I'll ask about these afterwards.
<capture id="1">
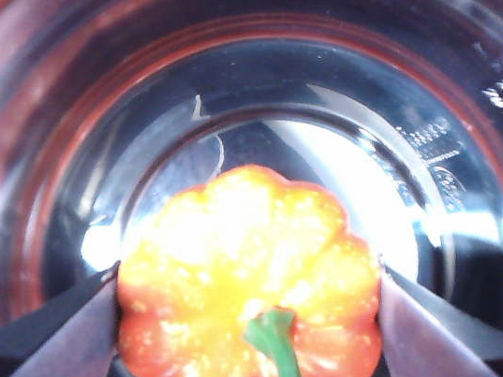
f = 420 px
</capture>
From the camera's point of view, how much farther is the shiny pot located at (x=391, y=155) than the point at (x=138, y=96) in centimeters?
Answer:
around 3.2 cm
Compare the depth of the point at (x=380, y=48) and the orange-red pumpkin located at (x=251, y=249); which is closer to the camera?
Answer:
the orange-red pumpkin located at (x=251, y=249)
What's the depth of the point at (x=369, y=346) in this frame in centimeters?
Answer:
around 11.5 cm
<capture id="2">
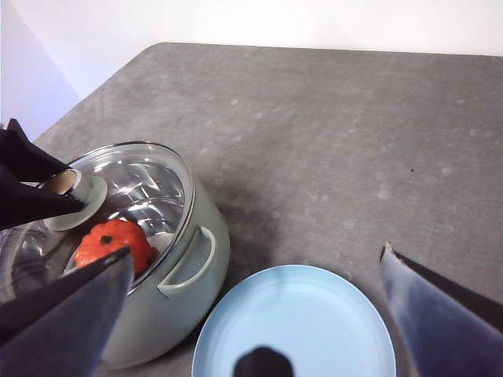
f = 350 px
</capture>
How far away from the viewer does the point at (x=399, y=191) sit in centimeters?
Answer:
around 46.7 cm
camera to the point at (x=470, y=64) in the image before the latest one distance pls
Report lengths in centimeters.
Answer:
around 13.7 cm
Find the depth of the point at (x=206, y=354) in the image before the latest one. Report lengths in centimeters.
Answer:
around 10.9 cm
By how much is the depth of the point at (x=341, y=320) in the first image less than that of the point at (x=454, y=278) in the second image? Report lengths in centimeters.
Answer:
26.6 cm
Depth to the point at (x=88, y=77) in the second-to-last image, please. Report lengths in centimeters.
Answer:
around 13.5 cm
